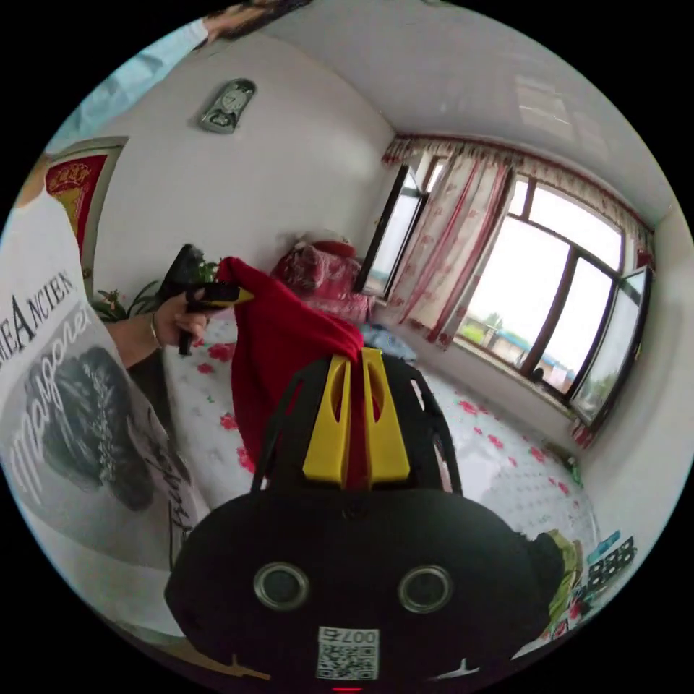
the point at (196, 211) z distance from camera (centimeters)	89.9
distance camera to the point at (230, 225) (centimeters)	112.1
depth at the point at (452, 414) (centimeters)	105.1
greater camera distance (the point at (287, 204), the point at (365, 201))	point at (365, 201)
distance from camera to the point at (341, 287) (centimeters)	166.9
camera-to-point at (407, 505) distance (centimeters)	4.4
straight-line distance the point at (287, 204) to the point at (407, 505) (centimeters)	184.2
